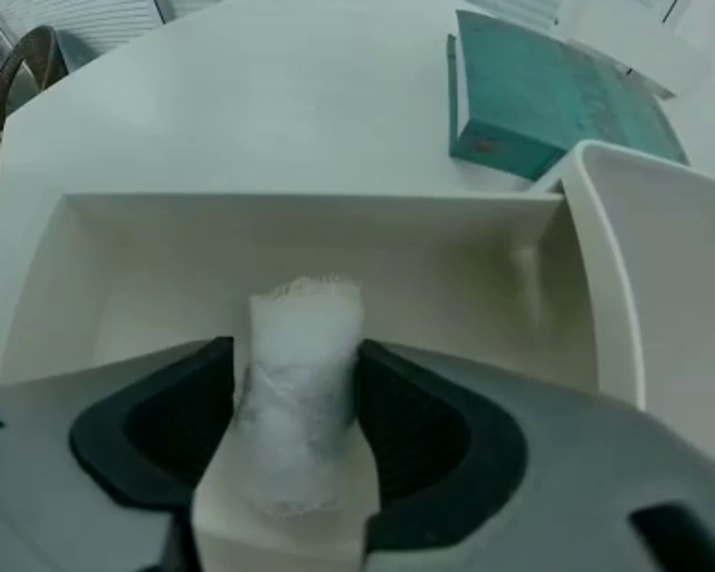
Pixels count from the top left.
farther one between the point at (202,117) and the point at (169,315): the point at (202,117)
the point at (213,19) range from camera: 185 millimetres
the point at (326,173) or the point at (128,21) in front: the point at (326,173)
distance from camera to the point at (369,100): 174 millimetres
